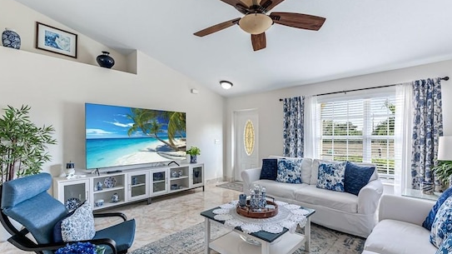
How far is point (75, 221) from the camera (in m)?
1.718
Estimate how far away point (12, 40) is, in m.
2.958
